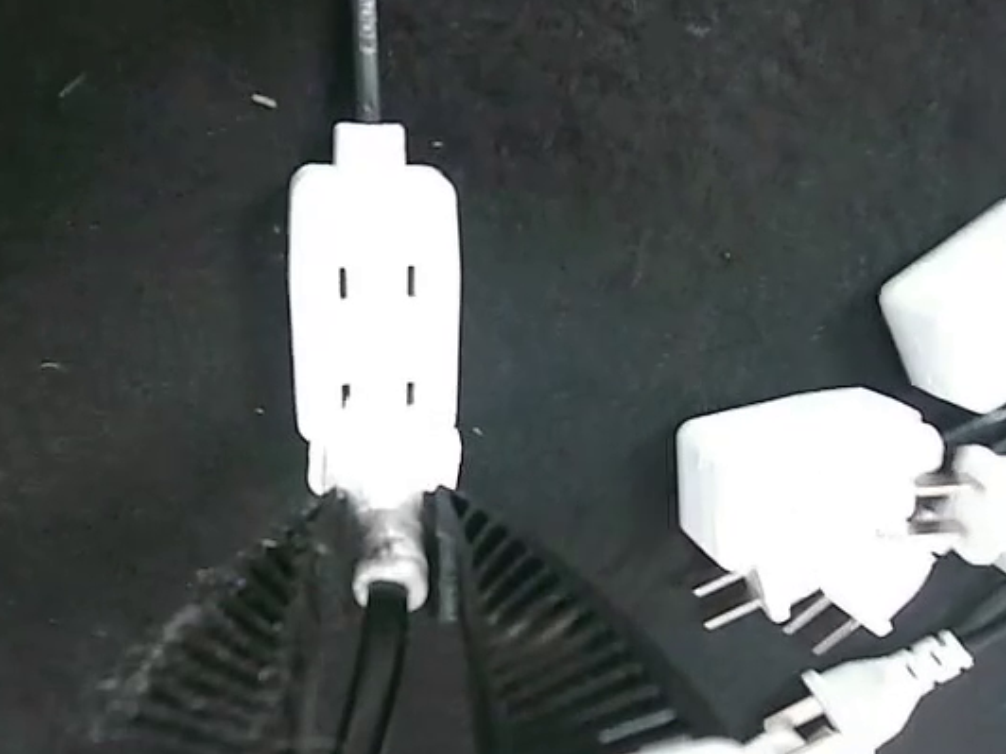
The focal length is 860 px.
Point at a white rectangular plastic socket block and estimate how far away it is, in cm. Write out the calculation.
Location: (375, 250)
Edges: (292, 314), (458, 314)
Apparent span = 458 − 292 = 166 px
Physical span ≈ 2.9 cm
Distance from the camera = focal length × physical span ÷ apparent span = 860 × 2.9 ÷ 166 = 15.0 cm
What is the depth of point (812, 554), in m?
0.197
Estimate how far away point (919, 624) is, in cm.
23.1
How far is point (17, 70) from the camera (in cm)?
14.6
